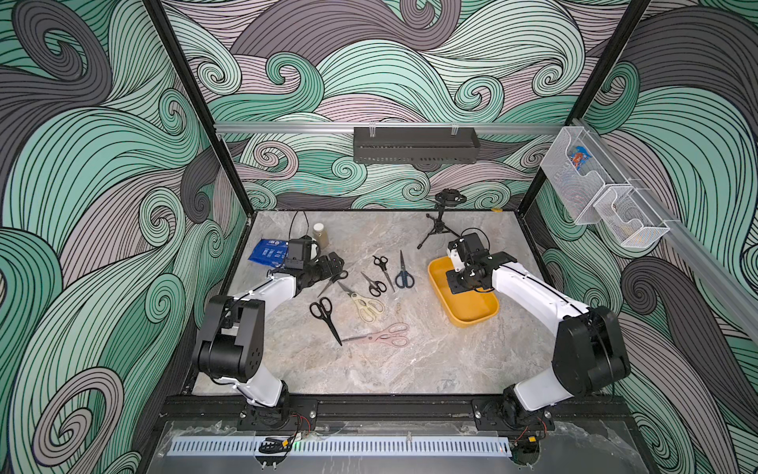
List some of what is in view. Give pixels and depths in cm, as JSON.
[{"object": "cream kitchen scissors", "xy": [366, 308], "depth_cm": 93.8}, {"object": "large black scissors", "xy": [322, 310], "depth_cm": 94.0}, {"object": "pink scissors", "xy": [391, 335], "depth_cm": 88.5}, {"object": "black base rail", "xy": [213, 410], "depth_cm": 76.0}, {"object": "black mini tripod", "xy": [448, 196], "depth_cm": 88.6}, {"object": "small spice bottle", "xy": [321, 236], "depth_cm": 104.8}]
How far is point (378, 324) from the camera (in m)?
0.912
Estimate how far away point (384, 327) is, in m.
0.908
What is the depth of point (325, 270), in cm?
85.5
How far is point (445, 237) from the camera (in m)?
1.143
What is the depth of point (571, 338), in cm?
43.8
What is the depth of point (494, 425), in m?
0.734
